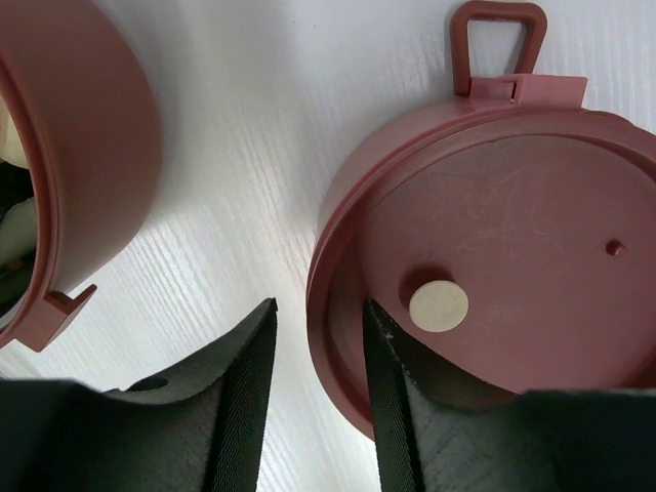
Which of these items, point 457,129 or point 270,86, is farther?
point 270,86

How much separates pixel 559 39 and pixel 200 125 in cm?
16.4

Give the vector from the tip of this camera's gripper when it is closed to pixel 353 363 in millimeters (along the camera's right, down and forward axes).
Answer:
(14, 26, 15)

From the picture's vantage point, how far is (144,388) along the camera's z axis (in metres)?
0.07

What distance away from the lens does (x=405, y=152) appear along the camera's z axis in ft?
0.41

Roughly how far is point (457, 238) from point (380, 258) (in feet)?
0.09

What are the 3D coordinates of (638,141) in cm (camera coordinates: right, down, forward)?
(9.5, -3.3, 12.2)

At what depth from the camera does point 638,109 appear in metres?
0.18

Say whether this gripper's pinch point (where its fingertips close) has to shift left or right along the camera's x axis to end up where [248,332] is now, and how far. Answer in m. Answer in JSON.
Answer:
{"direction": "left", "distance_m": 0.017}

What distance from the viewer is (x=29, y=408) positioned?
0.03 metres

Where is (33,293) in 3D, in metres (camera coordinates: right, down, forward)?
(-0.087, 0.013, 0.117)

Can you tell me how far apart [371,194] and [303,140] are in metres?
0.07

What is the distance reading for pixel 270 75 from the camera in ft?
0.59

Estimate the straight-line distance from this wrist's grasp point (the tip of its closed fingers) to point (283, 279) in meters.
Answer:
0.07

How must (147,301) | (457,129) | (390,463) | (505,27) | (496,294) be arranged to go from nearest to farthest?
(390,463), (457,129), (496,294), (505,27), (147,301)

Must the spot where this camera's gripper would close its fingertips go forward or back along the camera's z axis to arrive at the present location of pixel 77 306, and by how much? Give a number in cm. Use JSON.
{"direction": "back", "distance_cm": 2.4}

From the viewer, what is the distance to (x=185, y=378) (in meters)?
0.08

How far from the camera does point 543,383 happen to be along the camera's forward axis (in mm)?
164

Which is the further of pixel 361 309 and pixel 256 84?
pixel 256 84

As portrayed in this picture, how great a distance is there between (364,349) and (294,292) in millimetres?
79

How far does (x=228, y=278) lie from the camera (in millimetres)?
219

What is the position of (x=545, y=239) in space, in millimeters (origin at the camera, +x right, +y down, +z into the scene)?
(77, -4, 140)

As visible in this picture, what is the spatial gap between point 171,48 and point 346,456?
0.844 ft

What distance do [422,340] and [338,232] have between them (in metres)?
0.06

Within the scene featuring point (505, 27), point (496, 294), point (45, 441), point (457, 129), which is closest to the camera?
point (45, 441)

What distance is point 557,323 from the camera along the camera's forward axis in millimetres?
153

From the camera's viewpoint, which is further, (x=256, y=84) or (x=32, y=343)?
(x=256, y=84)
